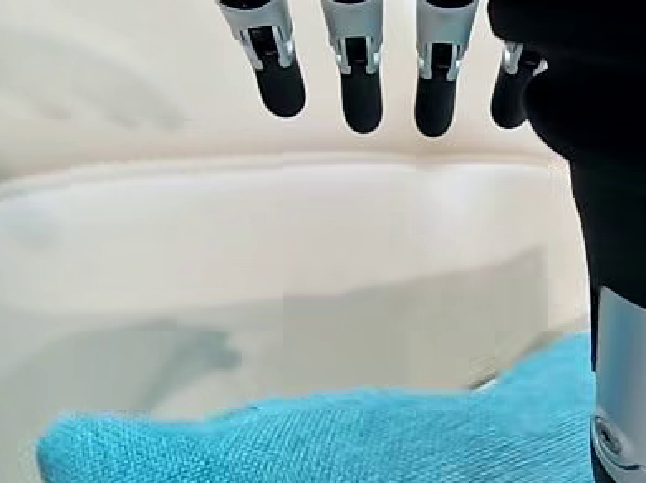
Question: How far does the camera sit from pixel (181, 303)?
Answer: 258 millimetres

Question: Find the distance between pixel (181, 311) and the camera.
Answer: 258 millimetres

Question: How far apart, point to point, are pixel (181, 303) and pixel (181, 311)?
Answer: 4 millimetres

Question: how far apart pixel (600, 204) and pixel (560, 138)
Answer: 10 millimetres

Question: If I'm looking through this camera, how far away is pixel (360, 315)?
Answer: 302 millimetres

